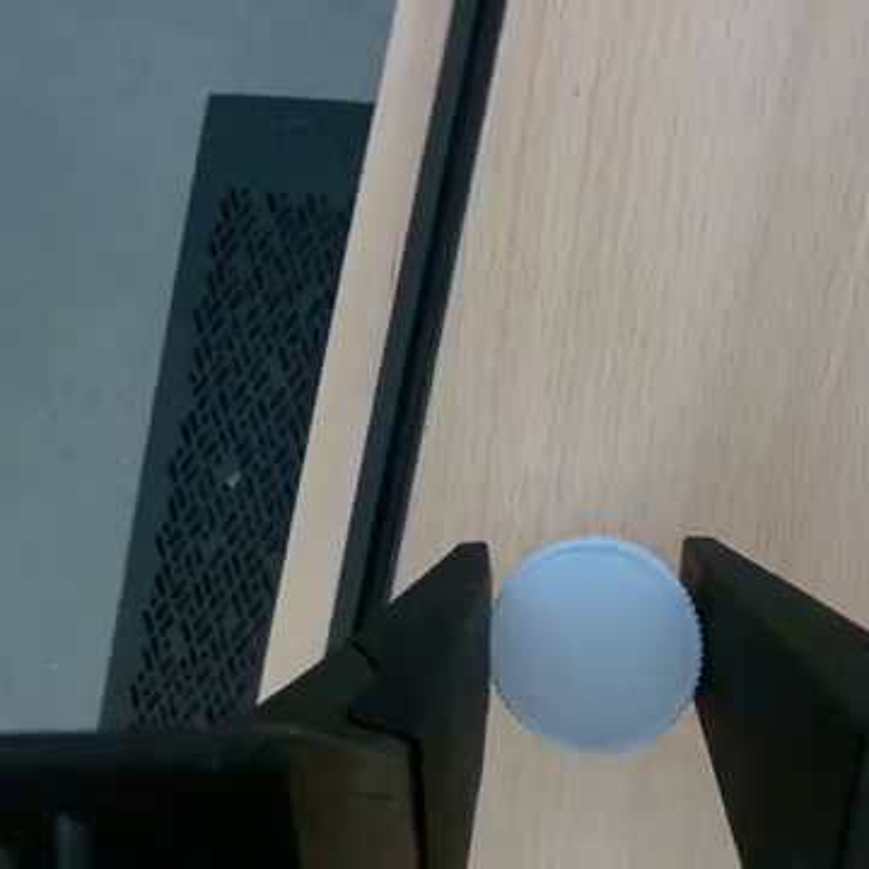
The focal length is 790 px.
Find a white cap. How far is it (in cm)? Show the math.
Location: (595, 628)
Endpoints: (596, 537), (596, 751)
Size in pixels = 751 − 537 = 214 px
True size ≈ 2.5 cm
Depth = focal length × true size ÷ size in pixels = 790 × 2.5 ÷ 214 = 9.2 cm
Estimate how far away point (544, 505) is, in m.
0.159
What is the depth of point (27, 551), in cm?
118.0
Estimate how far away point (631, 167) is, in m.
0.158
